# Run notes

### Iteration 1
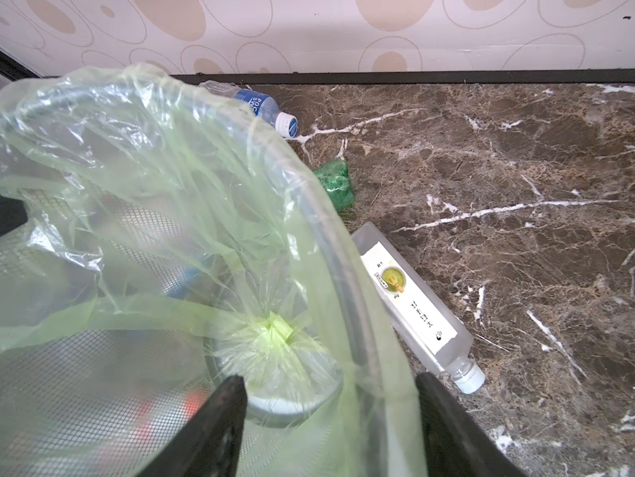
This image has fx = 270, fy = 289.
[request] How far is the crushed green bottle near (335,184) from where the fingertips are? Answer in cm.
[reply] 27.2

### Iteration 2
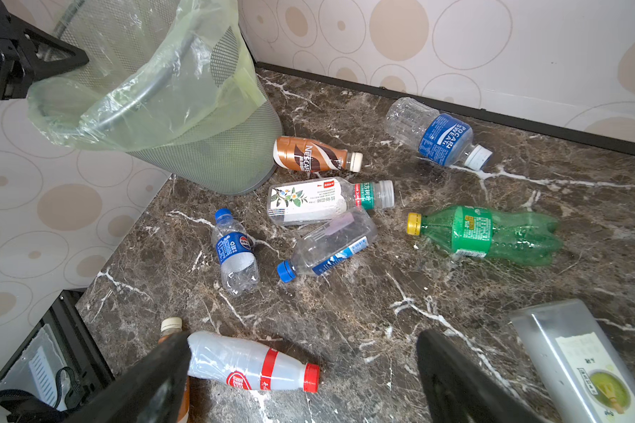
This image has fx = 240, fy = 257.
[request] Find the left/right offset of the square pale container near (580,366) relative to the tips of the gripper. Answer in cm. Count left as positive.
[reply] -26.7
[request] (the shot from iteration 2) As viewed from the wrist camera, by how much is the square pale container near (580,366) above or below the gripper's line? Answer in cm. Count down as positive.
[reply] +14.1

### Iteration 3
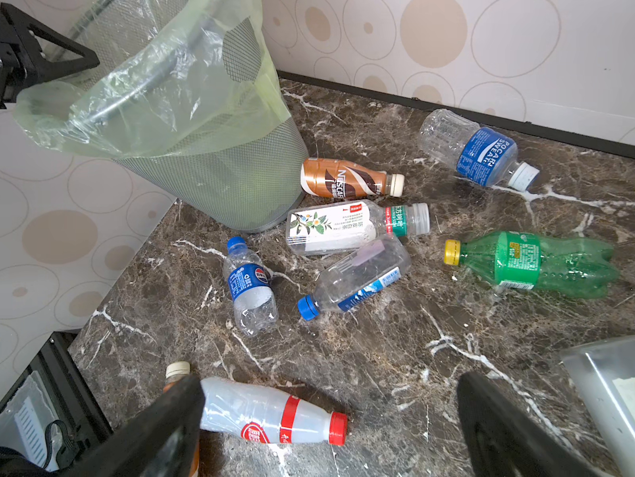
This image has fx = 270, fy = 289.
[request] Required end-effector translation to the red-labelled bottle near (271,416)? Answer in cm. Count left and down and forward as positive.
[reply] +6.8, +23.8, +13.4
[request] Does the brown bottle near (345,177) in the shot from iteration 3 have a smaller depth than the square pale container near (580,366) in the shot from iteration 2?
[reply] No.
